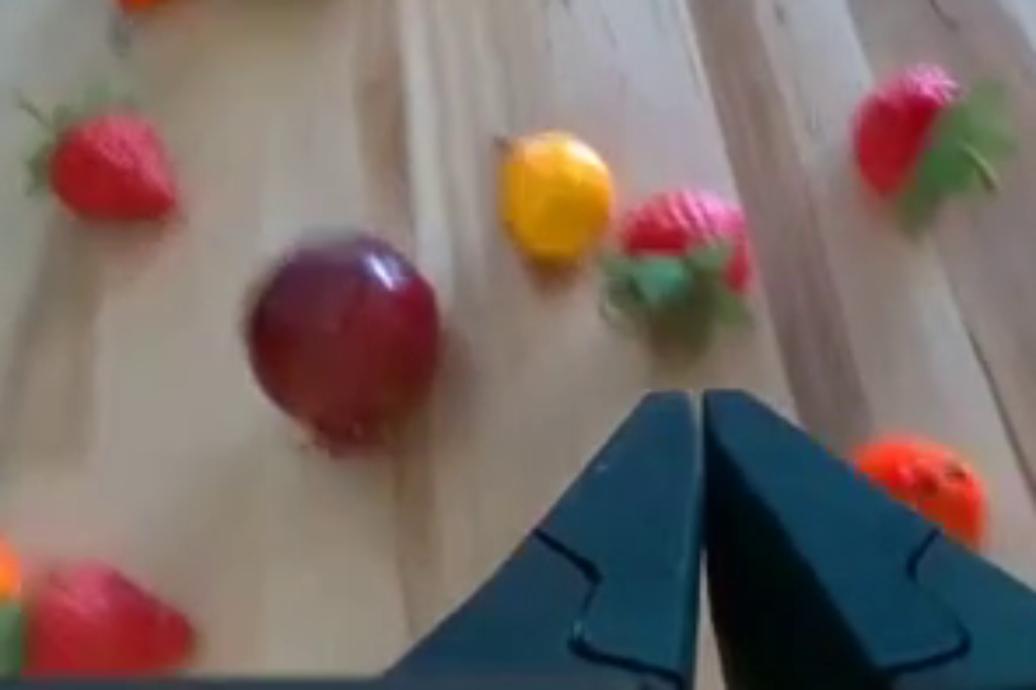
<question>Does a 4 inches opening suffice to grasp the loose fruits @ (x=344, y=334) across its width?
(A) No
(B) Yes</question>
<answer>(B) Yes</answer>
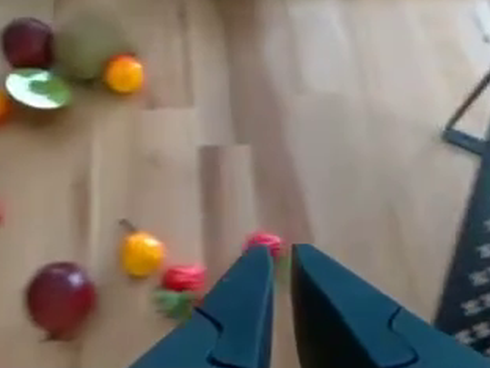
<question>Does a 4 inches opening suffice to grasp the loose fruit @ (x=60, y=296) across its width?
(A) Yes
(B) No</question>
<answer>(A) Yes</answer>
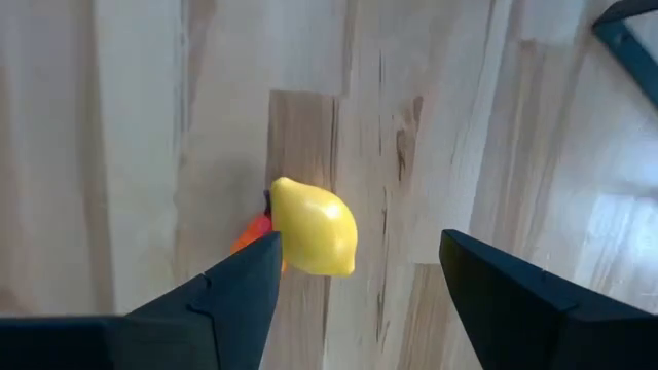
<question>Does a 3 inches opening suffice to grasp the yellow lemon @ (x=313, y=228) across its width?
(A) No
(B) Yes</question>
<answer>(B) Yes</answer>
